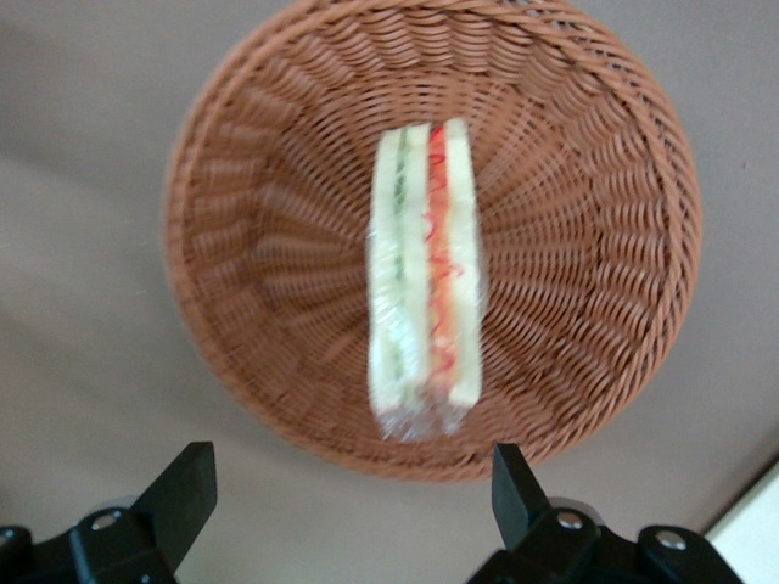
Relative to the gripper, how far over to the left or right is the basket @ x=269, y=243? I need it in inches. Format: JSON Count right as positive.
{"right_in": -2.7}

What is the forward (approach-axis) distance from the jaw tips to the sandwich? I need it in inches. Format: JSON
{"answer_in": 2.4}

Give the along-axis distance from the fingertip plane to the basket. I need it in inches. Format: JSON
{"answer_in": 6.3}

Where is the sandwich left-right relative to the gripper fingers, and how far? I need it in inches. Format: JSON Use signs: + is right.
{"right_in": 1.1}

Up or down, and how much, to bring the fingers in line with the basket in the wrist camera picture? I need it in inches. Format: JSON Use signs: + is up.
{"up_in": 2.5}

